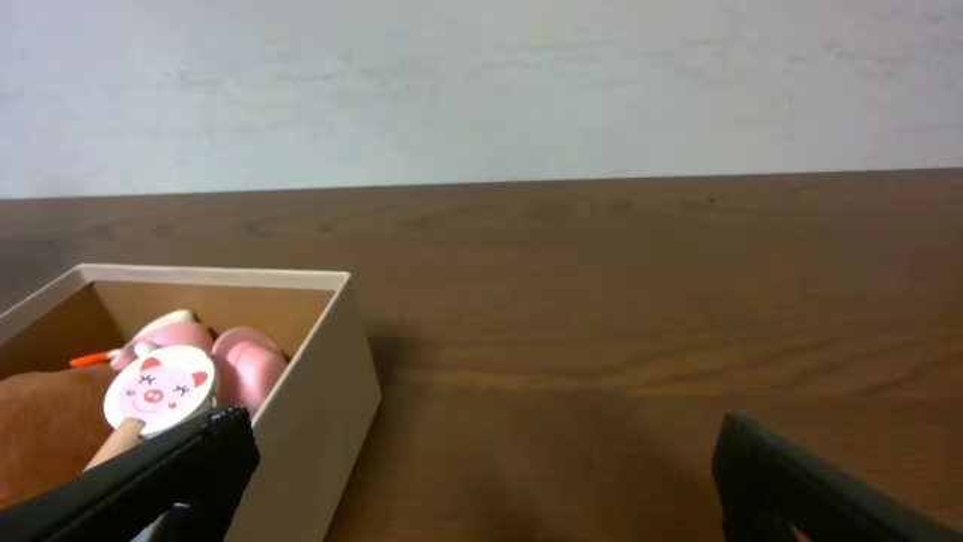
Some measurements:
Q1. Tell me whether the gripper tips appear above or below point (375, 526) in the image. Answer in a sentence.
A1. The gripper tips appear above point (375, 526) in the image.

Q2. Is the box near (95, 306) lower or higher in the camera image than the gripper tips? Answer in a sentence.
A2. The box near (95, 306) is higher in the camera image.

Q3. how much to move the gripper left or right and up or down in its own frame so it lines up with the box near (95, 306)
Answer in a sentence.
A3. To center the box near (95, 306) on the tool axis, the gripper moves 0.243 m to the left and 0.077 m down.

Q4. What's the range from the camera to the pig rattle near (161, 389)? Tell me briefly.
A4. 0.246 m from the camera.

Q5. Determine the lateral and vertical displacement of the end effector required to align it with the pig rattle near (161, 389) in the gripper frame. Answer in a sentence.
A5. Shift 0.161 m to the left and 0.086 m down.

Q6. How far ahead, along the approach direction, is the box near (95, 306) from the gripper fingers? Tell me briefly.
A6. Close to 0.195 m.

